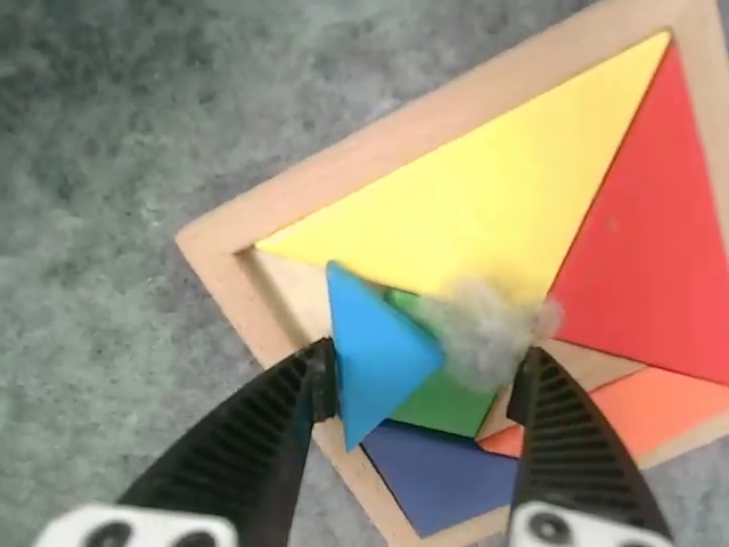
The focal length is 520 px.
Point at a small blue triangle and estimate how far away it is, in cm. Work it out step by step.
Location: (388, 356)
Edges: (337, 356), (439, 346)
Apparent size = sqrt((439 - 337)**2 + (356 - 346)**2) = 102 px
True size ~ 2.4 cm
Depth = focal length * true size / apparent size = 520 * 2.4 / 102 = 12.2 cm
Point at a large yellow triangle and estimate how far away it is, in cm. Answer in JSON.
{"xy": [492, 205], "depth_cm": 11.8}
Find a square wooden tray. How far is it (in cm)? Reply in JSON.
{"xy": [271, 302], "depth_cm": 12.5}
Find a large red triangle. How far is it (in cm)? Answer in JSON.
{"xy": [641, 287], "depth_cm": 13.0}
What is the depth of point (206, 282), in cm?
12.0
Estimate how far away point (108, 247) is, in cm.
12.3
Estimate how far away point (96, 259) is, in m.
0.124
